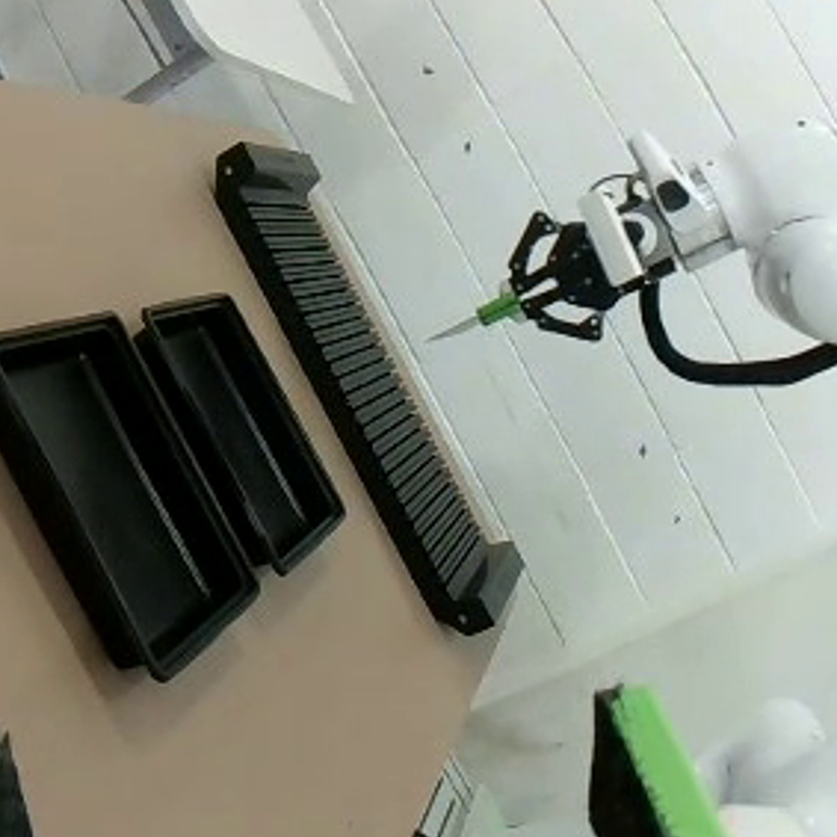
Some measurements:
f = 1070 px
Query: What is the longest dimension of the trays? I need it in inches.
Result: 7.5 inches
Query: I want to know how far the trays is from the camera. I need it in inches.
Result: 24.4 inches
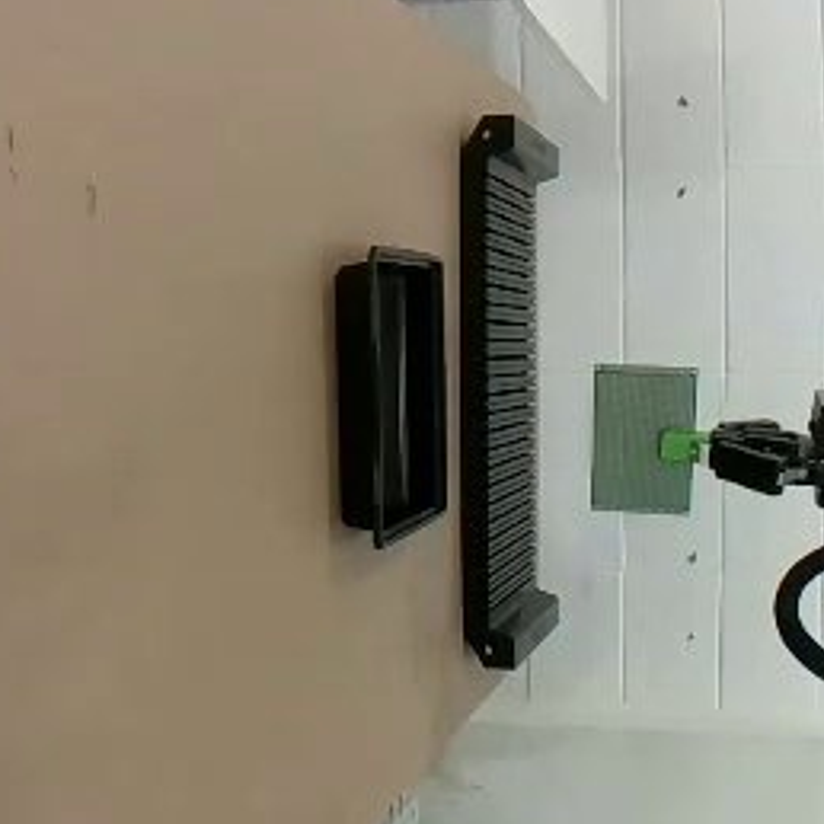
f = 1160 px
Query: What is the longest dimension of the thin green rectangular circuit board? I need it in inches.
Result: 4.5 inches
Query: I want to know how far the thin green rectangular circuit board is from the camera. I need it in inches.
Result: 34.9 inches
